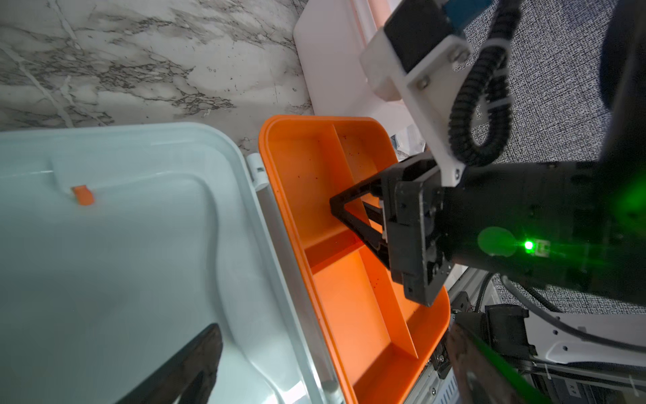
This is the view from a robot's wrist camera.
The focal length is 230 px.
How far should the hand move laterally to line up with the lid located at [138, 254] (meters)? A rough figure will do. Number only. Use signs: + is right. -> -0.10
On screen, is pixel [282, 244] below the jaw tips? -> no
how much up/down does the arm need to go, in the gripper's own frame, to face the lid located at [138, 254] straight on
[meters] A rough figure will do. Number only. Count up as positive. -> 0.01
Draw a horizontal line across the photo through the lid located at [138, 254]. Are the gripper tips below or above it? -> below
